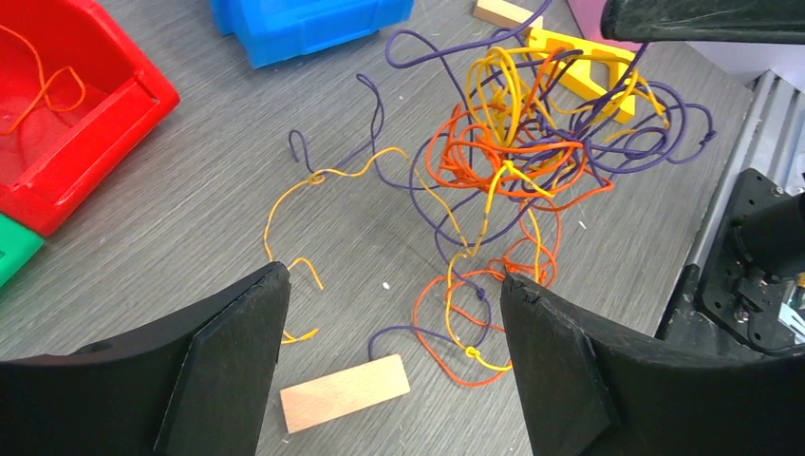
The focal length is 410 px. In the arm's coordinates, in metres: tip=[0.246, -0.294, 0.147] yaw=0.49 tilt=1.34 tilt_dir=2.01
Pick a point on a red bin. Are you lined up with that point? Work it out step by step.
Red bin: pixel (68, 144)
Where the gripper would land, going straight down: (349, 348)
Gap right in the picture ≈ -0.170 m
Gap up in the picture ≈ 0.096 m
Picture right, in the arm's axes = (cos(yaw), sin(yaw)) = (cos(0.49), sin(0.49)) = (0.882, 0.471)
Picture up, in the arm's axes = (-sin(yaw), cos(yaw)) = (-0.471, 0.882)
Move = gap right · picture right + gap up · picture up = -0.170 · (0.882, 0.471) + 0.096 · (-0.471, 0.882) = (-0.195, 0.005) m
Goal = tip + move = (0.246, -0.294) + (-0.195, 0.005) = (0.051, -0.289) m
Length of the move = √((-0.195)² + 0.005²) = 0.195 m
Lined up (within 0.02 m)? 0.195 ≥ 0.02, so no
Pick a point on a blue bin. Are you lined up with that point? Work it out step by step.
Blue bin: pixel (283, 28)
Where the gripper would land, going straight down: (349, 348)
Gap right in the picture ≈ -0.066 m
Gap up in the picture ≈ 0.211 m
Picture right, in the arm's axes = (cos(yaw), sin(yaw)) = (cos(0.49), sin(0.49)) = (0.882, 0.471)
Picture up, in the arm's axes = (-sin(yaw), cos(yaw)) = (-0.471, 0.882)
Move = gap right · picture right + gap up · picture up = -0.066 · (0.882, 0.471) + 0.211 · (-0.471, 0.882) = (-0.158, 0.155) m
Goal = tip + move = (0.246, -0.294) + (-0.158, 0.155) = (0.088, -0.139) m
Length of the move = √((-0.158)² + 0.155²) = 0.221 m
Lined up (within 0.02 m)? 0.221 ≥ 0.02, so no
